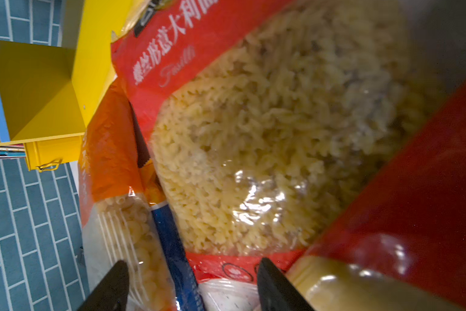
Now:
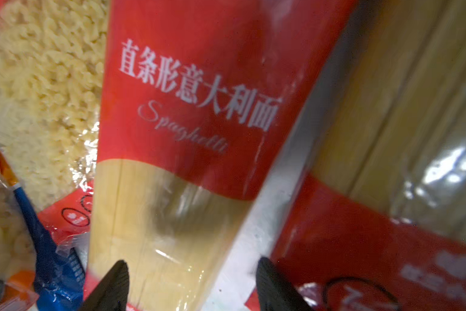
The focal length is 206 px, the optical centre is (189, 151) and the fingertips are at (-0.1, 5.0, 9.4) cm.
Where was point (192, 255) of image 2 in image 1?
out of view
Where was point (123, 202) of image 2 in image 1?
out of view
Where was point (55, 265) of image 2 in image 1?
[182, 290]
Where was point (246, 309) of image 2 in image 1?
out of view
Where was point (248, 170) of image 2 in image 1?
out of view
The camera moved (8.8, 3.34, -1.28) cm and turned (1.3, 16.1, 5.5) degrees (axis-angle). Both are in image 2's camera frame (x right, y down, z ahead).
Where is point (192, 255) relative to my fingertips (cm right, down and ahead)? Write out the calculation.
In image 1: out of view, so can't triangulate
Depth ≈ 9.5 cm
Right of the camera ≈ 0.2 cm
Down from the camera ≈ 4.5 cm
From the fingertips = (right, down, depth) - fingertips = (0.2, 4.5, 9.5) - (-0.1, 5.0, 9.4) = (0.3, -0.5, 0.1) cm
Between the fingers? yes
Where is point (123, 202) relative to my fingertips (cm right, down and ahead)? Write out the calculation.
In image 1: out of view, so can't triangulate
Depth ≈ 9.5 cm
Right of the camera ≈ -3.0 cm
Down from the camera ≈ 2.2 cm
From the fingertips = (right, down, depth) - fingertips = (-3.0, 2.2, 9.5) - (-0.1, 5.0, 9.4) = (-2.9, -2.8, 0.1) cm
Between the fingers? no
